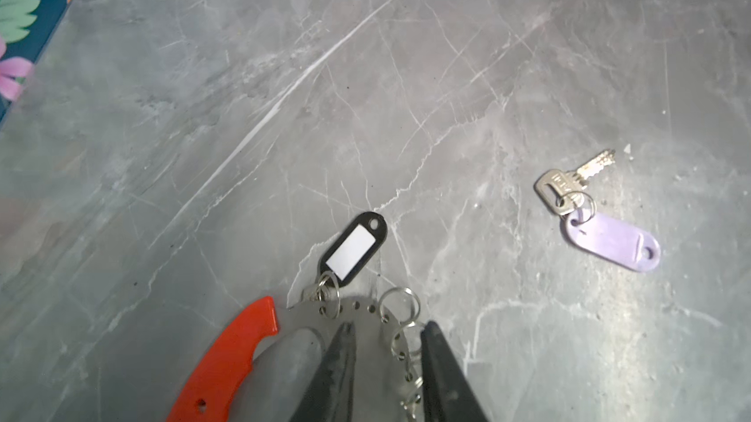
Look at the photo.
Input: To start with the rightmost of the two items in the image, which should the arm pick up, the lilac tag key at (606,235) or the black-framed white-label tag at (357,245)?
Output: the lilac tag key
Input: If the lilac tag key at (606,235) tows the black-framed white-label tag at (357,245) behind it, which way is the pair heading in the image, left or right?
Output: right
